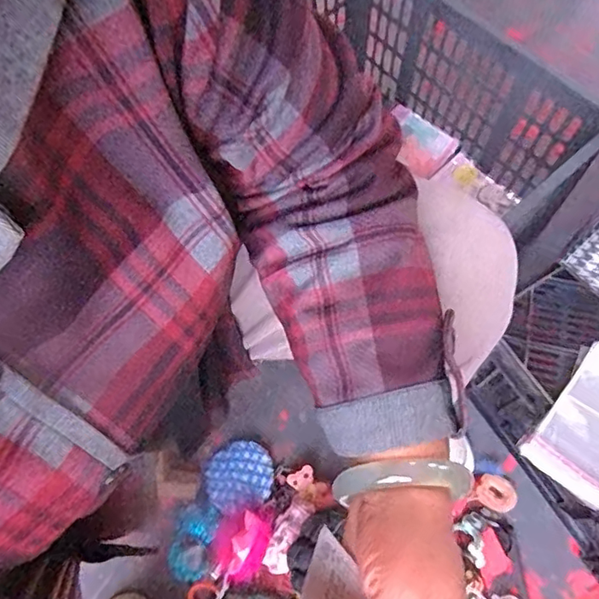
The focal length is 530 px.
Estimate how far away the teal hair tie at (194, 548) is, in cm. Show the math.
Edge pixels: (201, 503), (182, 582)
True size: about 10.8 cm
Size in pixels = sqrt((201 - 182)^2 + (582 - 503)^2) = 81 px
Depth = focal length * true size / size in pixels = 530 * 10.8 / 81 = 70.7 cm
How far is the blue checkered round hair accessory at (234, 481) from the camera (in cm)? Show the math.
Edge pixels: (233, 441), (233, 512)
True size: about 10.0 cm
Size in pixels = 512 - 441 = 71 px
Depth = focal length * true size / size in pixels = 530 * 10.0 / 71 = 74.6 cm
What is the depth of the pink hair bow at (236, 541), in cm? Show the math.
Edge pixels: (259, 507), (234, 583)
True size: about 10.1 cm
Size in pixels = sqrt((259 - 234)^2 + (583 - 507)^2) = 80 px
Depth = focal length * true size / size in pixels = 530 * 10.1 / 80 = 66.9 cm
